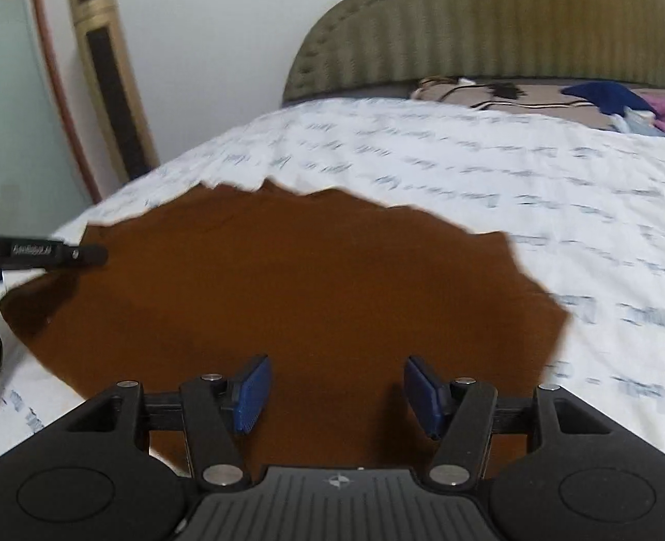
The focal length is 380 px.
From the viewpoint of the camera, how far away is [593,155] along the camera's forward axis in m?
0.39

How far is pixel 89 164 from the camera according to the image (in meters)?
1.13

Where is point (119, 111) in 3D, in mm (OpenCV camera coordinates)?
(-578, -430, 868)

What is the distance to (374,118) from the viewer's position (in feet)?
1.88

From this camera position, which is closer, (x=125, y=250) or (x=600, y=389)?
(x=600, y=389)

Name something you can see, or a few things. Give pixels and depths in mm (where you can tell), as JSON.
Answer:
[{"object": "olive padded headboard", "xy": [508, 24], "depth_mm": 970}, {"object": "gold tower fan", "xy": [110, 76], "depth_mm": 808}, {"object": "white printed bedsheet", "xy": [575, 195], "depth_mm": 342}, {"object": "small brown garment", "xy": [291, 298]}]

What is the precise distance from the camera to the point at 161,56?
3.289 ft

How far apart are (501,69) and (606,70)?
482mm

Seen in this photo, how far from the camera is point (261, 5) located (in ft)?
3.13

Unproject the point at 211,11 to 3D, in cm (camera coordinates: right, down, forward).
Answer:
(-37.4, -78.9, 94.5)

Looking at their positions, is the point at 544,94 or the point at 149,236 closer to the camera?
the point at 149,236

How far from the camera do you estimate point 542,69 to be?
3.468ft

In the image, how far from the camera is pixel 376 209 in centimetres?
35.3

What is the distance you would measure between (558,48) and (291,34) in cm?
90.7

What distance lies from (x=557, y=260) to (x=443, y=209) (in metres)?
0.12

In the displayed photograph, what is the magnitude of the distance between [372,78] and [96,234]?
3.158 ft

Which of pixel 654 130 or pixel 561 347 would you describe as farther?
pixel 654 130

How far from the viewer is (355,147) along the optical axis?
494 mm
